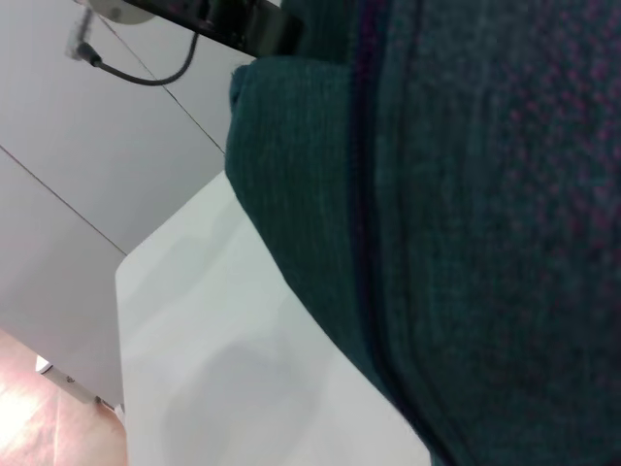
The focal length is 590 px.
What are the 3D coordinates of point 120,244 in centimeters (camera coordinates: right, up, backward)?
(-51.6, -2.2, -154.9)

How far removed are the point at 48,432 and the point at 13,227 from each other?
3.449 ft

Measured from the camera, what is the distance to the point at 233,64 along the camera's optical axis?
1.448 metres

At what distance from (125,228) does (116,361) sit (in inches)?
16.15

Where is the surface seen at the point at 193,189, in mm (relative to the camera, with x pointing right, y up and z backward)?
(-324, 120, -1541)

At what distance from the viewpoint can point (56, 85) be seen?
136.9 centimetres

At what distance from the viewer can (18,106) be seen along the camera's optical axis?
136.4 cm

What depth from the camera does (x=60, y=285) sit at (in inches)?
61.05

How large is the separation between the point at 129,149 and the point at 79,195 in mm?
173

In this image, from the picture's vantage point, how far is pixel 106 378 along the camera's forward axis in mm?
1691

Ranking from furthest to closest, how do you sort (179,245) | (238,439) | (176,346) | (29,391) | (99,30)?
1. (29,391)
2. (99,30)
3. (179,245)
4. (176,346)
5. (238,439)

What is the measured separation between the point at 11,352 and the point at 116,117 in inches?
83.51

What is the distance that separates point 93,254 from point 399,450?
1403 mm

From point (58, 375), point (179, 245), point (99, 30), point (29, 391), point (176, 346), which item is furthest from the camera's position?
point (29, 391)

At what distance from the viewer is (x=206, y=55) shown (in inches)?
56.13

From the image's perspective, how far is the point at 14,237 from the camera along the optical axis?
147.3cm

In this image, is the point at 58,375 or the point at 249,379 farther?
the point at 58,375

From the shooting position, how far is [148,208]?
153.1 cm

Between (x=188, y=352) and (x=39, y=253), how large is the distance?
1.198m

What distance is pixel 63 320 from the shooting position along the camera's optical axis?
1591 mm

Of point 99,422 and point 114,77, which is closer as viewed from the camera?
point 114,77

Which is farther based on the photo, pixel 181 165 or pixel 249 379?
pixel 181 165

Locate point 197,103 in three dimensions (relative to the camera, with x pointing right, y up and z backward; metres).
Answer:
(-0.297, 0.328, -1.462)
